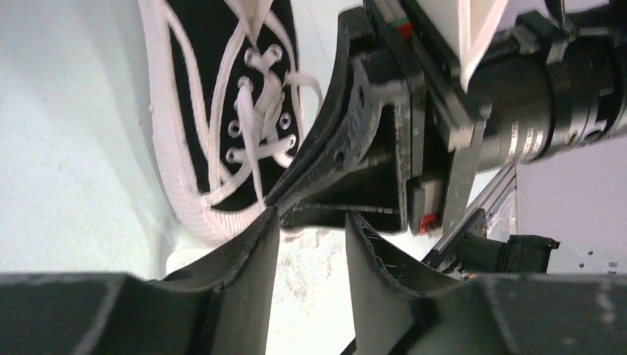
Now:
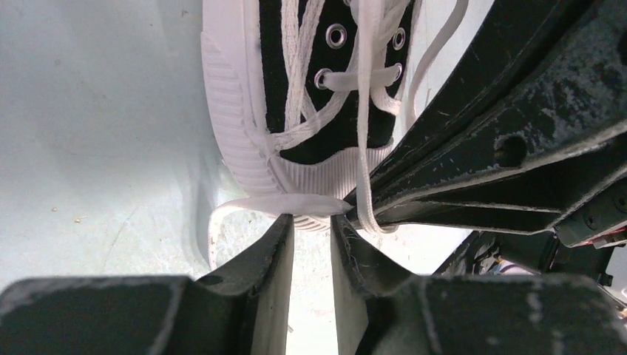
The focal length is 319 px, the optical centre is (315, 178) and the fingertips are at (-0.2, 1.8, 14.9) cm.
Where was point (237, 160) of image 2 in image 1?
[184, 215]
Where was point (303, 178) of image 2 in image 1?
[232, 223]
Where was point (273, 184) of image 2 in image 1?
[209, 228]
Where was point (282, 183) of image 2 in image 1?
[215, 227]
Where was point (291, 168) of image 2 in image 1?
[222, 217]
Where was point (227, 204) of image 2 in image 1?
[181, 246]
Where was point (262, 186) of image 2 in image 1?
[203, 231]
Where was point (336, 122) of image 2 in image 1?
[247, 182]
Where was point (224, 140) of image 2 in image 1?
[175, 204]
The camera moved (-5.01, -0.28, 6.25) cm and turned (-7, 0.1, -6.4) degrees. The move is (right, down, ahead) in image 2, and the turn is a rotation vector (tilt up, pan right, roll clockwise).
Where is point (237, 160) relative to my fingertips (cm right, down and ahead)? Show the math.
In image 1: (184, 215)
Lens distortion: small
With the camera's turn undone = (184, 215) rotated by (7, -0.1, 6.4) degrees = (183, 161)
Parallax in x = 183 − 237 = -54 px
Pixels from centre = 183 − 315 = -132 px
Depth = (focal length × move right − pixels from centre × move ahead) / parallax = (319 × (-5.01) − (-132) × 6.25) / (-54) = (-1598.19 − (-825)) / (-54) = -773.19 / (-54) = 14.3 cm
Right of the camera = (x − centre x) × depth / focal length = (237 − 315) × 14.3 / 319 = -3.5 cm
Down from the camera = (y − centre y) × depth / focal length = (160 − 178) × 14.3 / 319 = -0.8 cm
From the fingertips = (right, down, depth) − fingertips = (-3.5, -0.8, 14.3) − (-0.2, 1.8, 14.9) = (-3.3, -2.6, -0.6) cm
If I closed now, would that point be between the fingertips? no
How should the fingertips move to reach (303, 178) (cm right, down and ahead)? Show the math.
In image 1: (232, 223)
Lens distortion: small
With the camera's turn undone = (232, 223) rotated by (7, -0.1, 6.4) degrees = (230, 174)
Parallax in x = 230 − 303 = -73 px
Pixels from centre = 230 − 315 = -85 px
Depth = (focal length × move right − pixels from centre × move ahead) / parallax = (319 × (-5.01) − (-85) × 6.25) / (-73) = (-1598.19 − (-531.25)) / (-73) = -1066.94 / (-73) = 14.6 cm
Right of the camera = (x − centre x) × depth / focal length = (303 − 315) × 14.6 / 319 = -0.5 cm
Down from the camera = (y − centre y) × depth / focal length = (178 − 178) × 14.6 / 319 = 0.0 cm
From the fingertips = (right, down, depth) − fingertips = (-0.5, 0.0, 14.6) − (-0.2, 1.8, 14.9) = (-0.3, -1.8, -0.3) cm
If I closed now, would that point be between the fingertips? maybe
